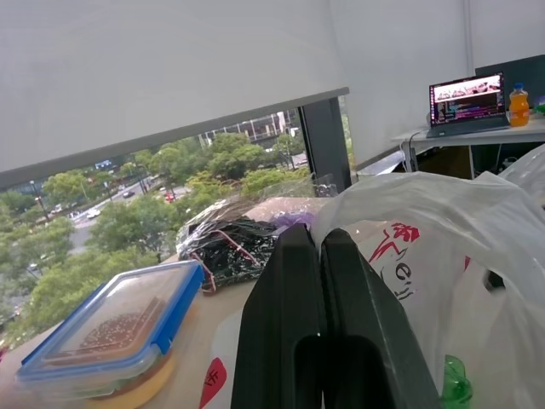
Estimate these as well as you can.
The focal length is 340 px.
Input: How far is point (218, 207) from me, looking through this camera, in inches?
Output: Somewhere near 26.0 inches.
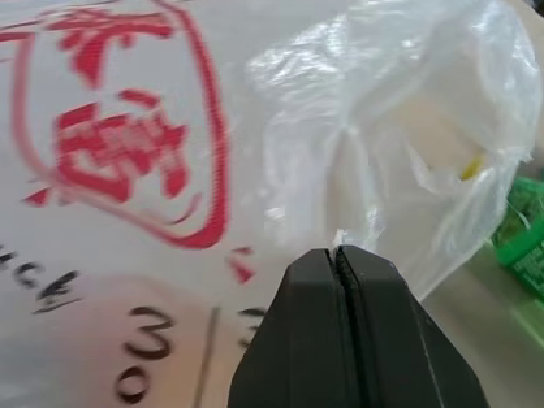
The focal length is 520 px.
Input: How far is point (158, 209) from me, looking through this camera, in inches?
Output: Somewhere near 5.3 inches.
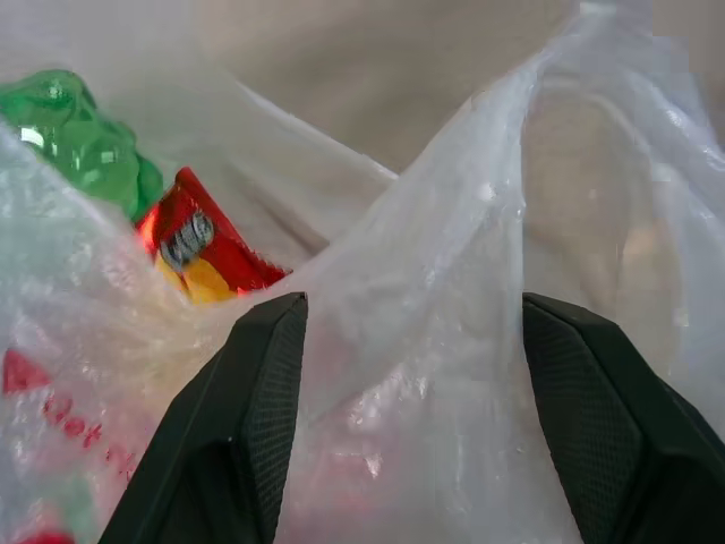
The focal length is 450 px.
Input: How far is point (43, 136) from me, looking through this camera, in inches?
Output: Somewhere near 5.8 inches.
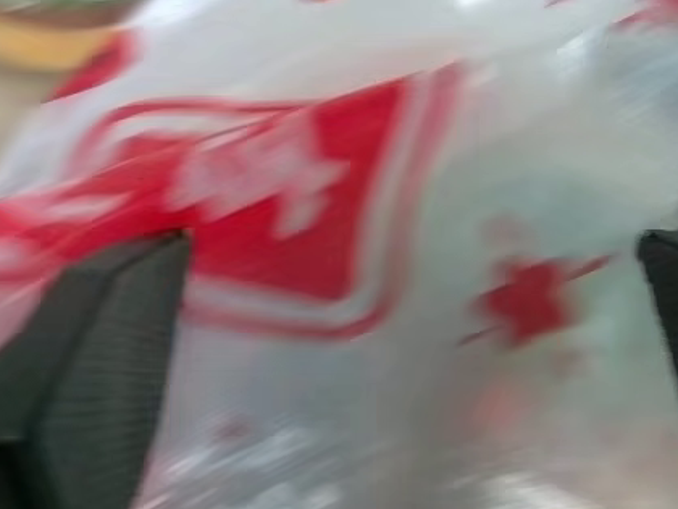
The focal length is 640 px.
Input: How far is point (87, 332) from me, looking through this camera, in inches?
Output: Somewhere near 2.7 inches.
